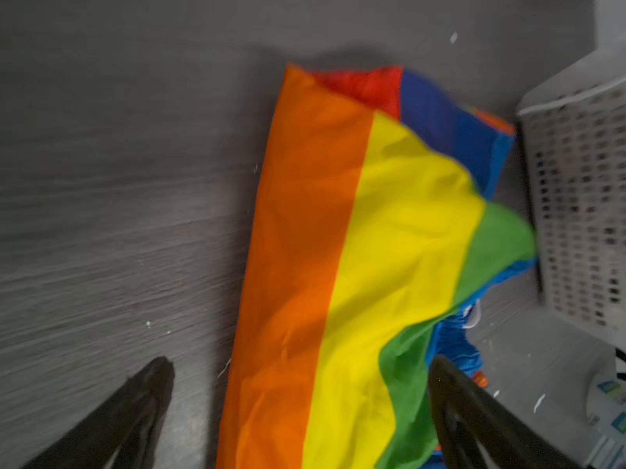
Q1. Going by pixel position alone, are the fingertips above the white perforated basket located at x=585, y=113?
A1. No.

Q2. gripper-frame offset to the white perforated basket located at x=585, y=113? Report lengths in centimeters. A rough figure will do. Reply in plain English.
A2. About 30 centimetres right, 6 centimetres up and 22 centimetres forward.

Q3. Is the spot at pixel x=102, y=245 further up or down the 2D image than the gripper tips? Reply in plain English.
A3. In the 2D image, the spot at pixel x=102, y=245 appears further up.

